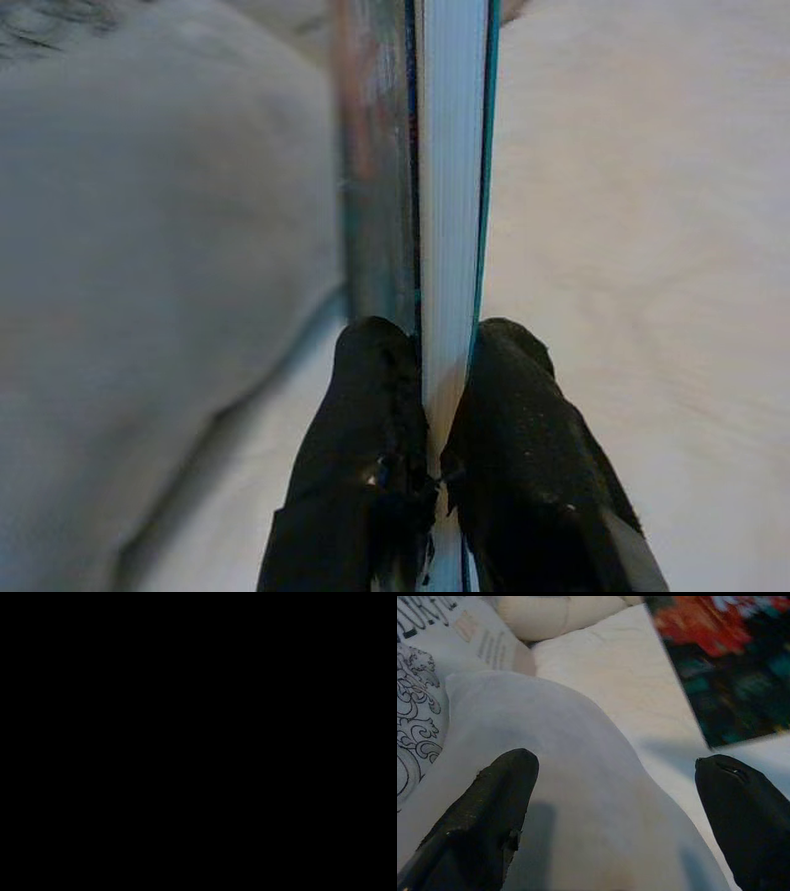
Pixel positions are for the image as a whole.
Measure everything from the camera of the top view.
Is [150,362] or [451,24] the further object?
[150,362]

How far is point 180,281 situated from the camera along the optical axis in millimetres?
255

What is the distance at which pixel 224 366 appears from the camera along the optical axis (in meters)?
0.29

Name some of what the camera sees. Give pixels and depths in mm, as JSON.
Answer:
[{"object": "book", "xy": [447, 185], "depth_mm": 66}]

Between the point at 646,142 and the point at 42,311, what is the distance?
1.535 feet

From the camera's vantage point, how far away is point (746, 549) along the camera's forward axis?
221mm

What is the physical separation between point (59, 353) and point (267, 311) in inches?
4.55

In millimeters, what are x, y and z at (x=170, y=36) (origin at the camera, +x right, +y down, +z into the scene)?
(-136, -158, 307)

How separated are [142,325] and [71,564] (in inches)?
4.40

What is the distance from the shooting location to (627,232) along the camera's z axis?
37.1 centimetres

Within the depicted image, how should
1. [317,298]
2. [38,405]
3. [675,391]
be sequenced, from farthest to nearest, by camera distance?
1. [317,298]
2. [675,391]
3. [38,405]

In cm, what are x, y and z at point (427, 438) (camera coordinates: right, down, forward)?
(0.5, 2.2, 7.6)

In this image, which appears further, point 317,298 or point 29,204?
point 317,298

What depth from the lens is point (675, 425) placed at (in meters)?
0.26

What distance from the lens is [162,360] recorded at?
0.25 metres

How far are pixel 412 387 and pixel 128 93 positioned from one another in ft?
0.89

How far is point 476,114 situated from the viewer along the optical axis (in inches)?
2.56

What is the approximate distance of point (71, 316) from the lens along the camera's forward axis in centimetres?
22.0
